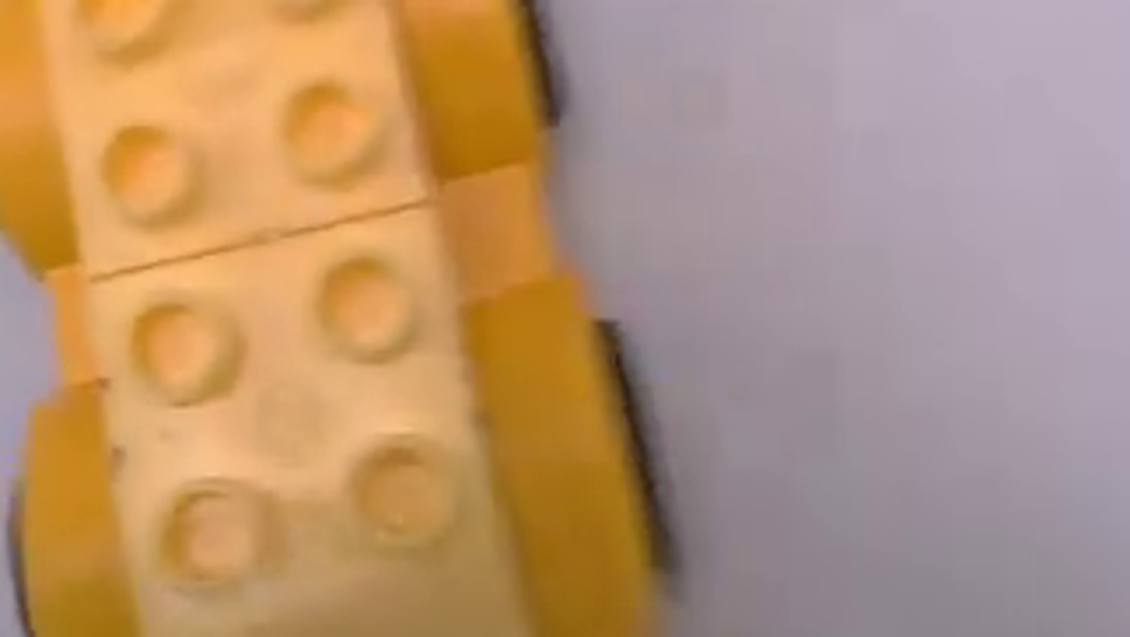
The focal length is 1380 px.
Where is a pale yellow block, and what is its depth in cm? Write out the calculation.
Position in the image: (320, 561)
Edge pixels: (128, 547), (483, 466)
Apparent span = sqrt((483 - 128)**2 + (547 - 466)**2) = 364 px
True span ~ 3.0 cm
Distance = focal length * true span / apparent span = 1380 * 3.0 / 364 = 11.4 cm
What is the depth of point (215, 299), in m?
0.118
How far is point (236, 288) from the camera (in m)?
0.120
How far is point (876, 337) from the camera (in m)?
0.154
